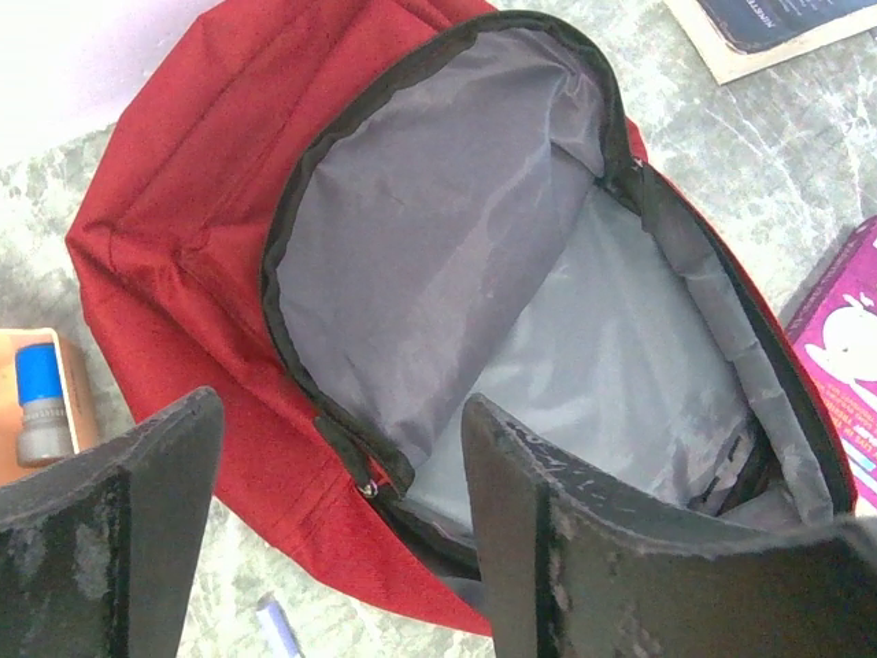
Q1. Nudging the purple book @ (868, 328) sideways with fingers on its right side in the camera's view: toward the gripper or away from the gripper?
A1. Toward the gripper

Q2. If the robot turns its camera a little to the left, does the red fabric @ (274, 61) move toward the middle of the view?
A2. Yes

Q3. Would telling the robot to swing its gripper rightward in the camera frame send it toward it or away from it, with respect to the purple book @ (868, 328)?
A3. Toward it

Q4. With pixel columns counted from the left edge, is the centre column minus the red fabric @ (274, 61)'s column negative or positive?
A4. Positive

